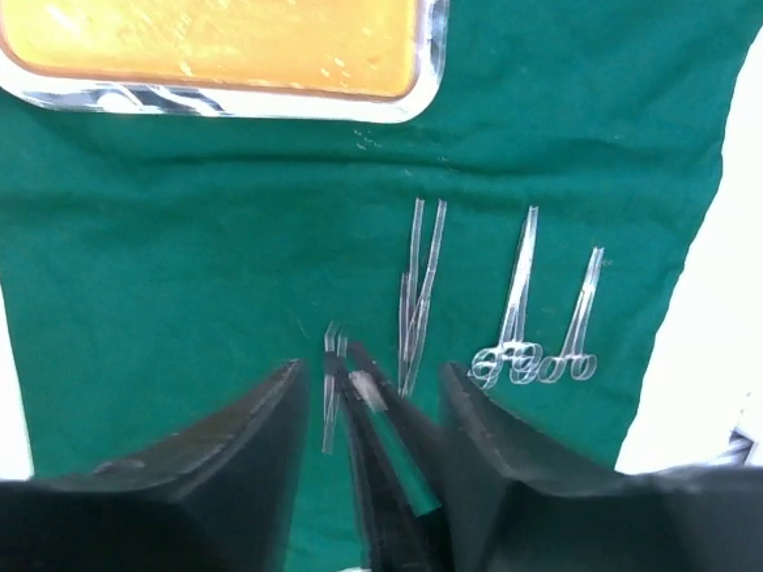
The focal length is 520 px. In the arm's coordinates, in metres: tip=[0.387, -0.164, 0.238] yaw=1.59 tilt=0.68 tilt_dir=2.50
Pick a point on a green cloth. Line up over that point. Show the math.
Green cloth: at (180, 256)
Spot straight below the gripper: (241, 230)
Offset right in the image ≈ -0.038 m
Offset up in the image ≈ -0.013 m
Image right, in the arm's axes = (cos(yaw), sin(yaw)) = (cos(1.59), sin(1.59)) = (-0.019, 1.000)
Image up, in the arm's axes = (-sin(yaw), cos(yaw)) = (-1.000, -0.019)
Move = offset right · image right + offset up · image up = -0.038 · (-0.019, 1.000) + (-0.013) · (-1.000, -0.019) = (0.014, -0.038) m
New position = tip + move = (0.387, -0.164) + (0.014, -0.038) = (0.401, -0.202) m
Length of the move = √(0.014² + (-0.038)²) = 0.040 m
Lined up before the move (within 0.02 m)? 0.040 ≥ 0.02, so no
